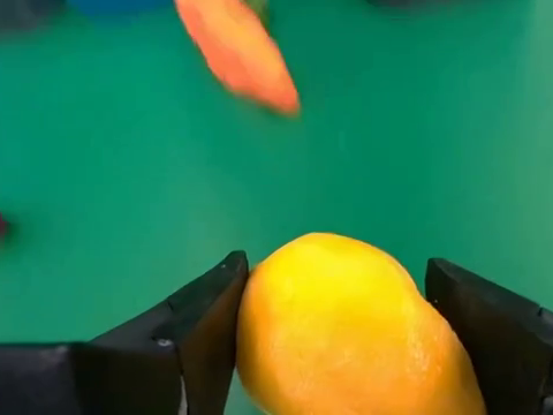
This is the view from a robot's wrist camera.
Q: What's the range from the camera to the yellow lemon seen at (349, 329), in centimetres?
A: 7.7 centimetres
Q: Say the depth of the carrot seen at (237, 52). Answer in centimetres.
A: 20.2 centimetres
Q: does point (186, 167) exceed 28 centimetres in distance from the camera
A: no
